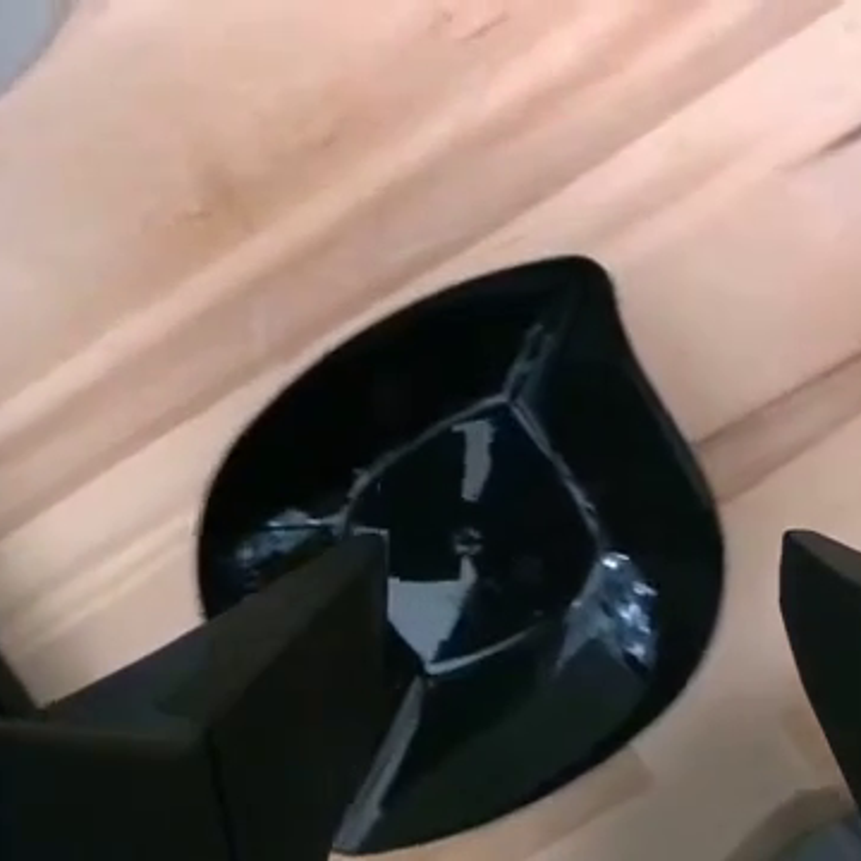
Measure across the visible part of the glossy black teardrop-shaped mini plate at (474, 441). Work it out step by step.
True span ≈ 8.6 cm
Edges: (354, 340), (573, 776)
Span in the image = √((573 - 354)² + (776 - 340)²) = 488 px
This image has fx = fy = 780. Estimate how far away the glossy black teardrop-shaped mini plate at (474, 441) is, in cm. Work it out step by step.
Depth = focal length × true span / span in the image = 780 × 8.6 / 488 = 13.7 cm
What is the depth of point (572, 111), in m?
0.15
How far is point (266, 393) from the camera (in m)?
0.15
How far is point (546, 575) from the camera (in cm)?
15.1
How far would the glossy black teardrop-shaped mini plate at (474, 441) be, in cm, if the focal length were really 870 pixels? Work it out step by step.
Depth = focal length × true span / span in the image = 870 × 8.6 / 488 = 15.3 cm
